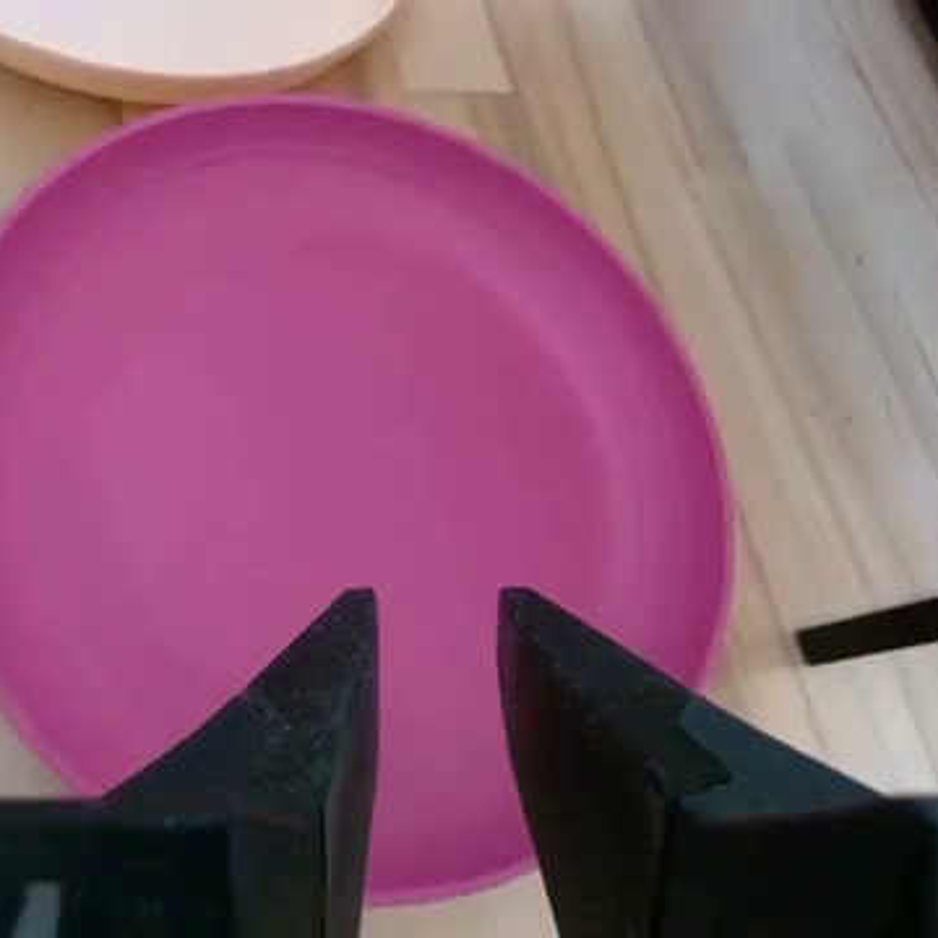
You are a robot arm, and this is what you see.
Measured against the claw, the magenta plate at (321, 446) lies left.
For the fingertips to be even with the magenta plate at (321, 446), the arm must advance eleven centimetres.
